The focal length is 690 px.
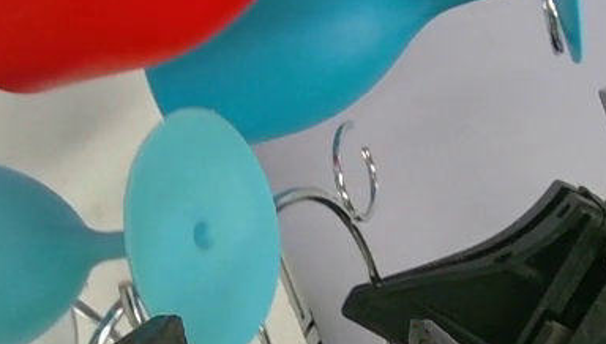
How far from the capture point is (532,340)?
0.289m

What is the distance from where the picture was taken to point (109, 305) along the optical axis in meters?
0.489

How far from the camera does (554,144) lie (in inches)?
24.57

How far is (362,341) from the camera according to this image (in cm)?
80.1

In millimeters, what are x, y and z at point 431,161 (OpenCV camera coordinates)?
(126, -9, 672)

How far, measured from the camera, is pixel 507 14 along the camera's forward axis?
58.9 centimetres

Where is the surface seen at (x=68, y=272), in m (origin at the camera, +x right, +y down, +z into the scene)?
(-0.078, 0.034, 0.228)

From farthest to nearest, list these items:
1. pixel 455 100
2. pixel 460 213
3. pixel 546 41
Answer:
pixel 460 213, pixel 455 100, pixel 546 41

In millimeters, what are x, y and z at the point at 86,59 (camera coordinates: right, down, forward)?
(-67, -34, 217)

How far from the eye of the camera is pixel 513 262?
0.293 m

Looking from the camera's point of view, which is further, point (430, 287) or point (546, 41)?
point (546, 41)

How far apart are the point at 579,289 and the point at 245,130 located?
0.158 meters

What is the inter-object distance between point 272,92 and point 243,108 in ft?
0.046

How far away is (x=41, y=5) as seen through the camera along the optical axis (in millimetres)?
199

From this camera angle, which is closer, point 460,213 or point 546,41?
point 546,41

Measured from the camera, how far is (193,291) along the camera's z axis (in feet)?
0.597

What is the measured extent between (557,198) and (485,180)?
35.3 centimetres

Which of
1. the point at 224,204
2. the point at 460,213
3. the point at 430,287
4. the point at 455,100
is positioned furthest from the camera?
the point at 460,213

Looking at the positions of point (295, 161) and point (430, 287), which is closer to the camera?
point (430, 287)

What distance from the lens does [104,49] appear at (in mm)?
213

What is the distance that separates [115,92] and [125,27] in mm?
340

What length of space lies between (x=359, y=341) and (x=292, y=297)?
0.374 feet

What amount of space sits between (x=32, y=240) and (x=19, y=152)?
239 millimetres
